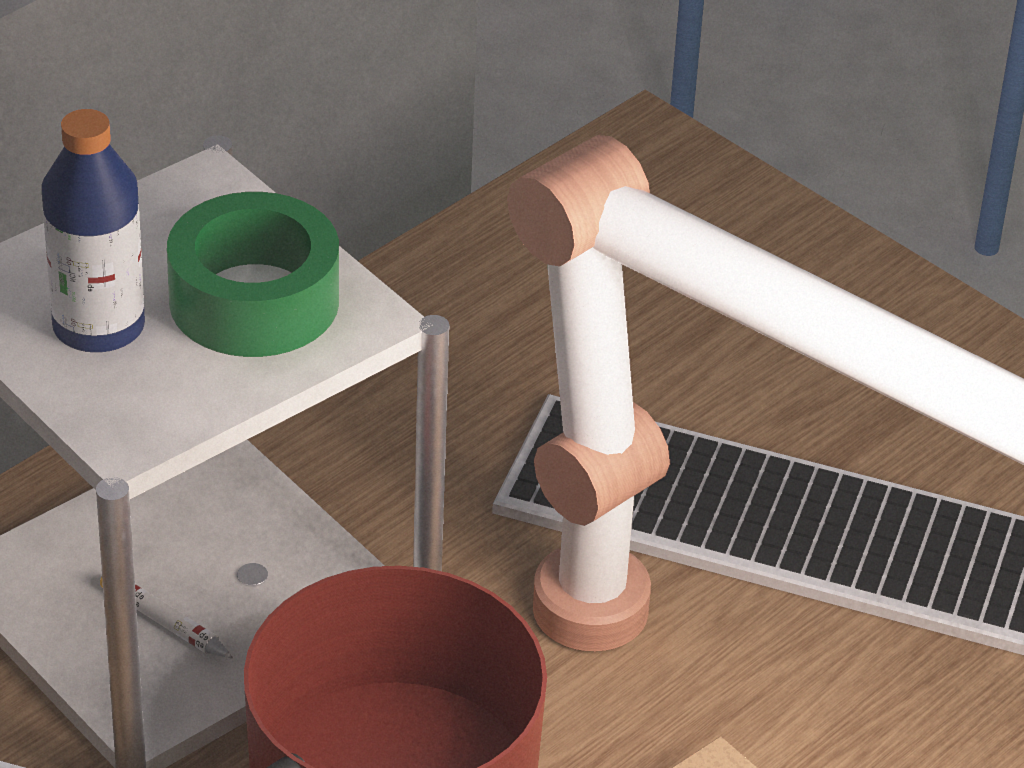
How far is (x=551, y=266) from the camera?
2092 mm

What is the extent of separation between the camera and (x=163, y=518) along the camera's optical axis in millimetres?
2329

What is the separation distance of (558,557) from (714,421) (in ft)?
0.747

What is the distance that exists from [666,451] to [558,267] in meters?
0.179

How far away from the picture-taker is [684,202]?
2654 millimetres

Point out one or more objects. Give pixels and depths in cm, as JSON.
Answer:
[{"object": "marker", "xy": [178, 623], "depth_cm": 223.2}, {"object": "bottle", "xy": [92, 239], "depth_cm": 200.1}]

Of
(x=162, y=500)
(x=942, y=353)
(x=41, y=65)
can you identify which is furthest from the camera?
(x=41, y=65)

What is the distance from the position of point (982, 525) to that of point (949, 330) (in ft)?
0.781

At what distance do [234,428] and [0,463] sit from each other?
76.5 centimetres

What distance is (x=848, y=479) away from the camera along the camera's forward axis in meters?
2.386

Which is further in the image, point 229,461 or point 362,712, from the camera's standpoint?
point 229,461

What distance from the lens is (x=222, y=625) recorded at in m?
2.251

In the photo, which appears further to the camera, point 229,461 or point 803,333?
point 229,461

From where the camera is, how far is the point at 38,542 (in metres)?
2.306

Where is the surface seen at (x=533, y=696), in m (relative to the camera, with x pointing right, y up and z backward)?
(0.014, -0.211, -2.138)

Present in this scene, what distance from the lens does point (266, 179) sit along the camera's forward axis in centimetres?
280.7

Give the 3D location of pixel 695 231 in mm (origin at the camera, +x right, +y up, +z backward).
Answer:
(118, 98, -2044)

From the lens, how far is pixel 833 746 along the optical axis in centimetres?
220.9
